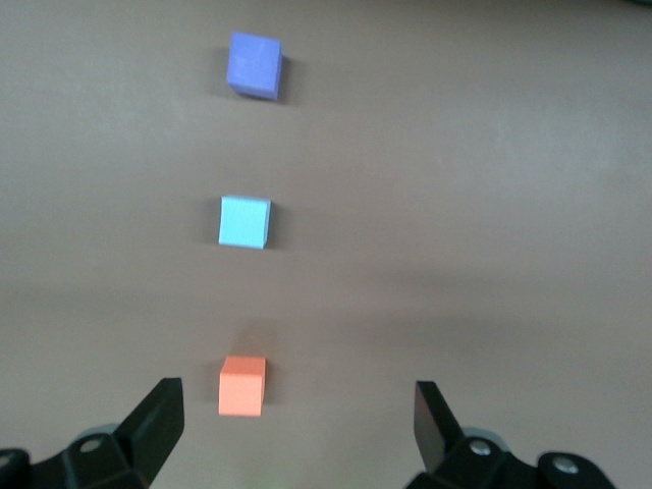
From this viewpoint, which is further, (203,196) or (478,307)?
(478,307)

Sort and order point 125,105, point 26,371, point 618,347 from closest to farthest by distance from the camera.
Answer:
point 125,105, point 26,371, point 618,347

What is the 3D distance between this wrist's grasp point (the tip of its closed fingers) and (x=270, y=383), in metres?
0.496

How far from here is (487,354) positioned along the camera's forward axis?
2.107ft

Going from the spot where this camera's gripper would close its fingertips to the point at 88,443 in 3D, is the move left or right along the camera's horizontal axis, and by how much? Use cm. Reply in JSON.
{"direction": "left", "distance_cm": 5.5}

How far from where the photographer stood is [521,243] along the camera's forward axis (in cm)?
61.3

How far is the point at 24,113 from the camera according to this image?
0.531 metres

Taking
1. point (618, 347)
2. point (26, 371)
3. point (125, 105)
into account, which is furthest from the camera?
point (618, 347)

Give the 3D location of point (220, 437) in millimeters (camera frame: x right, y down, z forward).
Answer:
(-176, 312, 638)

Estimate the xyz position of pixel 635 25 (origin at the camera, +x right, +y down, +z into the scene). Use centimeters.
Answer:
(44.3, -31.8, 56.7)

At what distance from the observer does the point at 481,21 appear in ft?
1.808

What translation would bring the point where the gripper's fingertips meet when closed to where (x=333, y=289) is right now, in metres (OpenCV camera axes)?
(0.018, 0.007, 0.442)

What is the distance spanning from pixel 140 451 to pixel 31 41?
61.9 cm

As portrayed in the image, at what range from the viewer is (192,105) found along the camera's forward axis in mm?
544

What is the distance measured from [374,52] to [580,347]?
1.890 ft

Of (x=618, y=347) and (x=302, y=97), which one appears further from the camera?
(x=618, y=347)

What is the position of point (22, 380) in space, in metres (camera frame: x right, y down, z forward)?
(-0.467, 0.206, 0.597)

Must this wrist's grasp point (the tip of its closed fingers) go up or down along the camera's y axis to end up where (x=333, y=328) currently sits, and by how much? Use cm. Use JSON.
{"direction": "down", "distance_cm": 6.9}

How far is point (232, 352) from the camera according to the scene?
0.613m

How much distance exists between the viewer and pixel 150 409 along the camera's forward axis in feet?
0.415

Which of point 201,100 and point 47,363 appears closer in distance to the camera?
point 201,100

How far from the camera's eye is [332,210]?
22.98 inches

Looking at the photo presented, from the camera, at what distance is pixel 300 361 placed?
623 millimetres

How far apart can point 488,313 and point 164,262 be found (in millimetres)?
508

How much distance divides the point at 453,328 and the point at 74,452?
0.597m

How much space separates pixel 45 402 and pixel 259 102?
56.4cm

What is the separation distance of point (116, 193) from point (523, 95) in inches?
23.80
